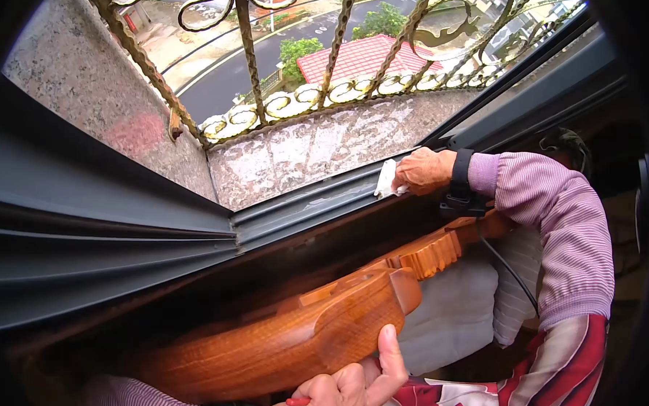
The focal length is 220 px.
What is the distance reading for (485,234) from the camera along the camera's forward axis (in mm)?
263

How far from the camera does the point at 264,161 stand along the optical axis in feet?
1.396

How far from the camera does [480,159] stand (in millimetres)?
225

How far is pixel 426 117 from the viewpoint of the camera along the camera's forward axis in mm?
506

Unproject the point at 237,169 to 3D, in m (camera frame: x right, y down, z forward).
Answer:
(-0.170, -0.067, 0.414)

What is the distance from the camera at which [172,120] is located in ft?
0.775

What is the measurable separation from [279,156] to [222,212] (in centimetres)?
15.7

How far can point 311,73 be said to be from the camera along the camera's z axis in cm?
603.4

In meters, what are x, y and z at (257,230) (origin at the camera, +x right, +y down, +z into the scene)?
(-0.116, 0.048, 0.376)

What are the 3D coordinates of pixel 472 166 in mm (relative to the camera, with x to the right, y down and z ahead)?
(185, -47, 232)

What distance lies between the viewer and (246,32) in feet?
0.594

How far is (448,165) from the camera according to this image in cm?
26.0

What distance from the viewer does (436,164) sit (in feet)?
0.911
